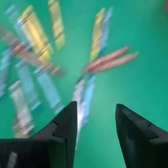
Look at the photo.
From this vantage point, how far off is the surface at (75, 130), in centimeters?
9.0 centimeters
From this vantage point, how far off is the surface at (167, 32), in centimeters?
32.0 centimeters
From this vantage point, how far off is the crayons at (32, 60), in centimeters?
25.8 centimeters
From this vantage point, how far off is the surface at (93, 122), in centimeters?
25.6 centimeters
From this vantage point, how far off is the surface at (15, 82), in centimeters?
24.6 centimeters
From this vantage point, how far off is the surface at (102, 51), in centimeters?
28.6 centimeters
